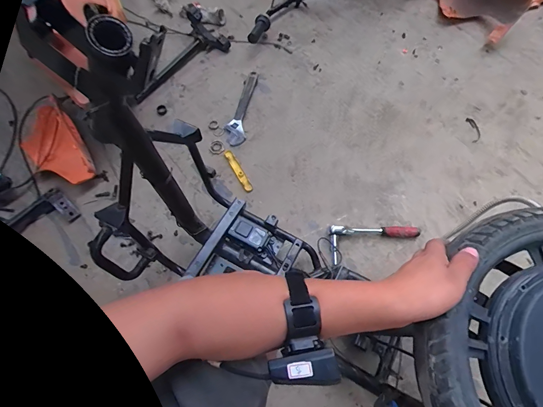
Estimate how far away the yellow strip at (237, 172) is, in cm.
94.9
